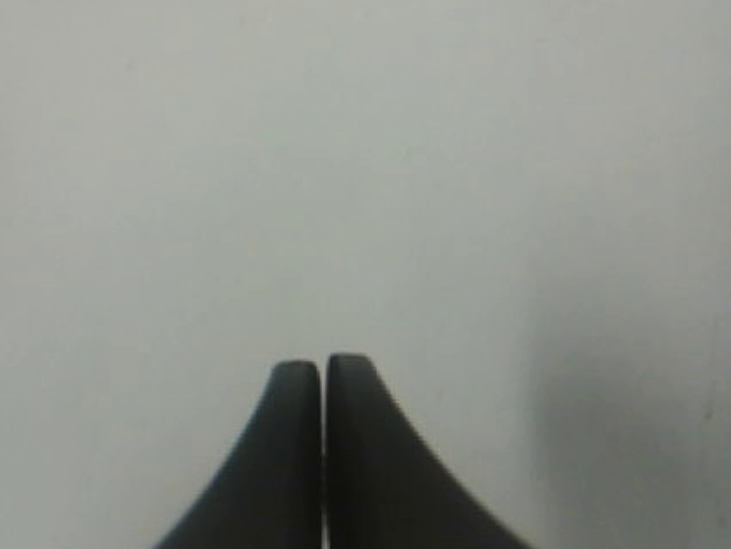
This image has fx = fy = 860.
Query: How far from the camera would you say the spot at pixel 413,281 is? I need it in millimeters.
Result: 227
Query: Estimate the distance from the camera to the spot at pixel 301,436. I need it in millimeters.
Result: 96
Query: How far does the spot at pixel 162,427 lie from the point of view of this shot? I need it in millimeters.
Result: 235
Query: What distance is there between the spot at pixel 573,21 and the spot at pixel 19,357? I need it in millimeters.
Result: 184
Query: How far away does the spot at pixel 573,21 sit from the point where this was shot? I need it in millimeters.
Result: 231
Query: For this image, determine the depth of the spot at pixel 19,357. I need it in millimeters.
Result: 252
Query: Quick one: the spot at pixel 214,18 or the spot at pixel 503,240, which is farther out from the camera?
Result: spot at pixel 214,18
